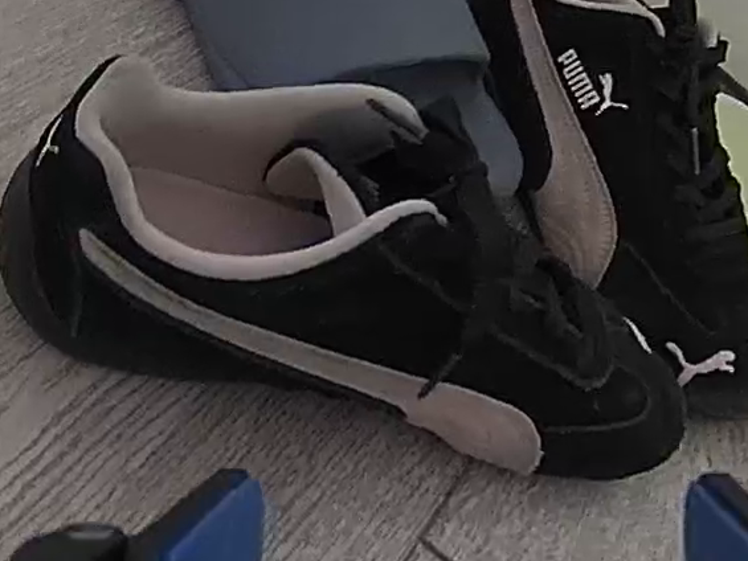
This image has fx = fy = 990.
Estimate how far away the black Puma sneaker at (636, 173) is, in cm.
42.8
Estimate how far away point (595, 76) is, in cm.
39.5
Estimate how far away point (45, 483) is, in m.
0.242
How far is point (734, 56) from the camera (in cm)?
62.3
